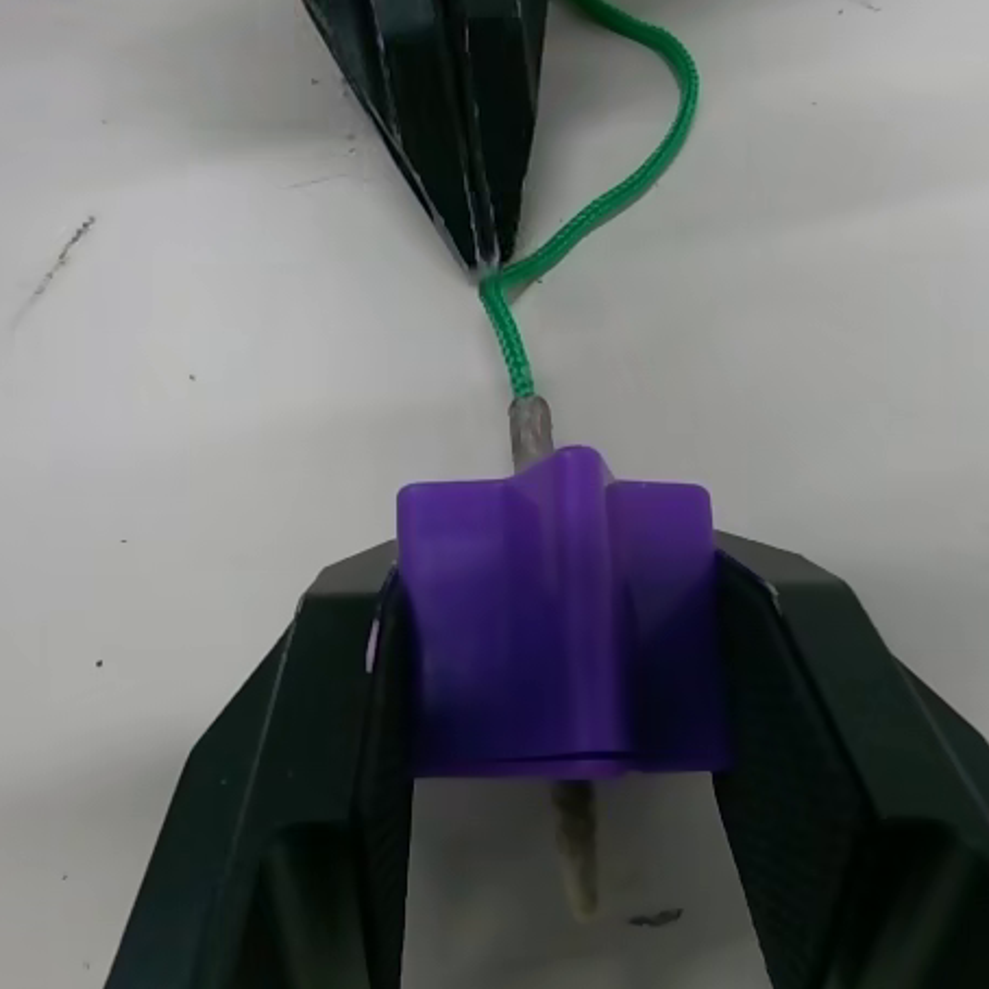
Quick one: is the purple block at (558, 580) under 0.01 m wide?
A. Yes
B. No
B.
So how far away from us is the purple block at (558, 580) in this picture?
A. 0.077 m
B. 0.053 m
C. 0.026 m
D. 0.037 m
A.
